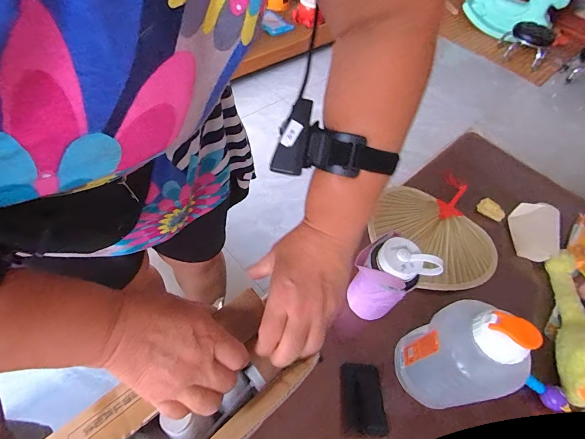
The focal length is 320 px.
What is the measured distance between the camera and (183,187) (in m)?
0.429

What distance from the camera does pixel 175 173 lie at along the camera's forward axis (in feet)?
1.303

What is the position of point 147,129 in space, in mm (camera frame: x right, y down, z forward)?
(-101, -63, 224)

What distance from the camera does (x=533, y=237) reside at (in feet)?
2.429

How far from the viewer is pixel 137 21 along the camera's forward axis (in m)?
0.169

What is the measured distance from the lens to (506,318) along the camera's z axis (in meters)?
0.384

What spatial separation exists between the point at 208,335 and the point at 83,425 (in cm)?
13.7

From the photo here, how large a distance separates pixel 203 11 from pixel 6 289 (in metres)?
0.219

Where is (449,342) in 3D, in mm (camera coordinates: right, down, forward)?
(242, 190, 496)

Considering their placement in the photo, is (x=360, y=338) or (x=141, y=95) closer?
(x=141, y=95)

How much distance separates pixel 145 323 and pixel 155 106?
0.171 meters

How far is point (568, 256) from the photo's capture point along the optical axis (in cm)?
69.4

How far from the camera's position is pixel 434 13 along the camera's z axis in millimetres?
234

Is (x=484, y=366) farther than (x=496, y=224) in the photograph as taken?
No

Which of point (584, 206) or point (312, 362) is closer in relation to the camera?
point (312, 362)

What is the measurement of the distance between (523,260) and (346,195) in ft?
2.181

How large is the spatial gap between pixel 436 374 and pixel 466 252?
1.045 feet

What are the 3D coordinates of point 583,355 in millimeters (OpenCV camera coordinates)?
(481, 225, 529)

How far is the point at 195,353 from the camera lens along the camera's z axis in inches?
10.62

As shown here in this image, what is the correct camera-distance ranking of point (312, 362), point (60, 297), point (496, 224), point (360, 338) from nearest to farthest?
point (60, 297) → point (312, 362) → point (360, 338) → point (496, 224)

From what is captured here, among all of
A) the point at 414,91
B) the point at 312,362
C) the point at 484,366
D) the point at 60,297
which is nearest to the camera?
the point at 60,297

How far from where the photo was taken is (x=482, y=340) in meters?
0.404

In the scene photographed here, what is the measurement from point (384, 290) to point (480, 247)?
0.359 meters
